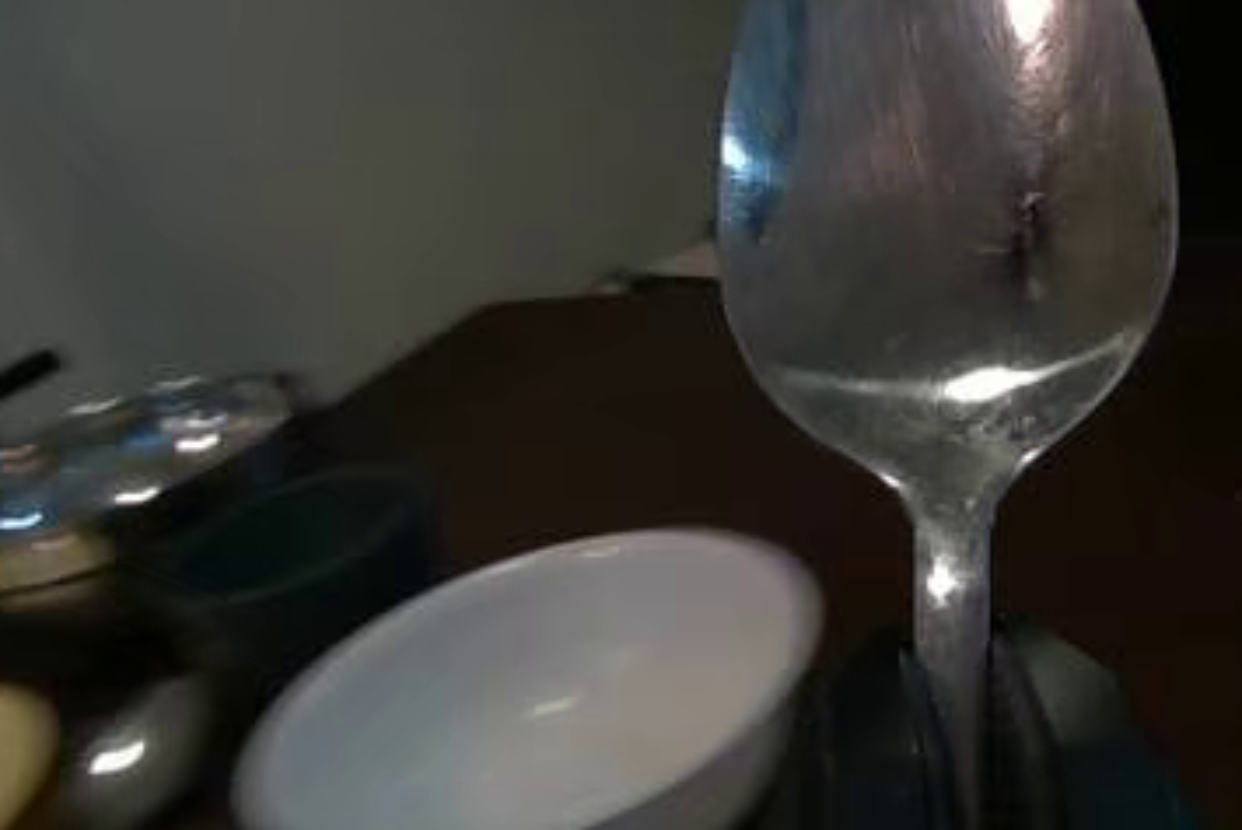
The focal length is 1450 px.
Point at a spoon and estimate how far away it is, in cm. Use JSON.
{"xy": [946, 159], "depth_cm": 12.4}
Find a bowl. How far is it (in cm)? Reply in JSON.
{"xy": [558, 726], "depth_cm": 43.8}
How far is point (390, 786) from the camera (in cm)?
40.8
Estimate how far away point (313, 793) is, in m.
0.390
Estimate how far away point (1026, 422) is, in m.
0.128
